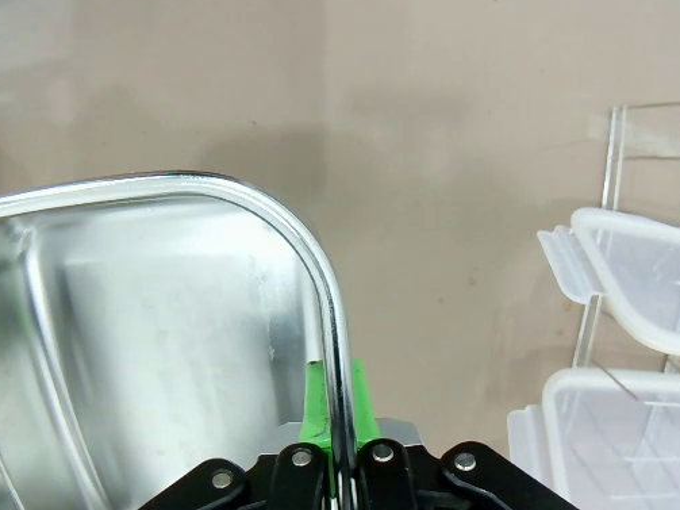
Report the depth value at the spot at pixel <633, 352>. The camera is 349 mm from the spot at pixel <633, 352>.
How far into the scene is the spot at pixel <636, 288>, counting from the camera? It's 231 mm away.
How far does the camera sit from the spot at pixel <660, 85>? Roughly 309 mm from the viewpoint.
